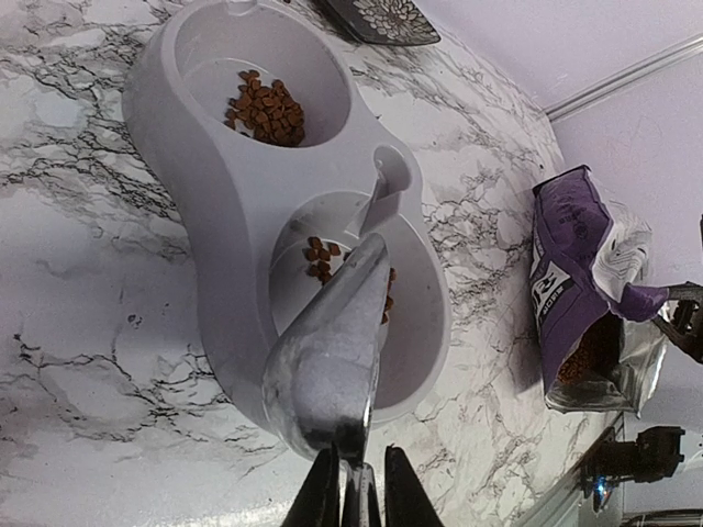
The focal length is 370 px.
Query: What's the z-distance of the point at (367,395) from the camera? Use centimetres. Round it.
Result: 10
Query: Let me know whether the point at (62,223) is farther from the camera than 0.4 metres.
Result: no
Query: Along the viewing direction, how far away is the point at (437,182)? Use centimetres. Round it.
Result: 36
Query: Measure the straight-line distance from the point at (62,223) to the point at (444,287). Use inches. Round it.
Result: 9
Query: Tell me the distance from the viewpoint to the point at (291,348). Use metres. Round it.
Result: 0.10
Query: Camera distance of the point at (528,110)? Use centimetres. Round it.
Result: 67
